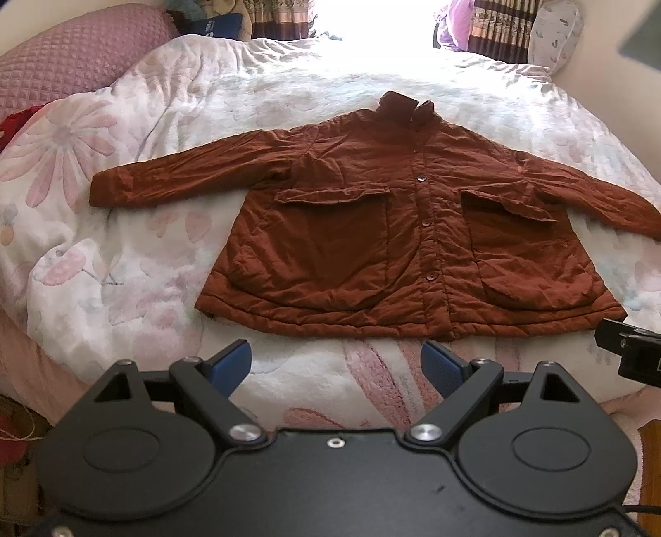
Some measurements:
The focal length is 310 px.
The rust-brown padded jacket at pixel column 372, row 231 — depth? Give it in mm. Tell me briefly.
About 467 mm from the camera.
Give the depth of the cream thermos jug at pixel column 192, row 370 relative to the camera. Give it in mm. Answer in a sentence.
I'd need a view that shows the cream thermos jug, and this one doesn't.
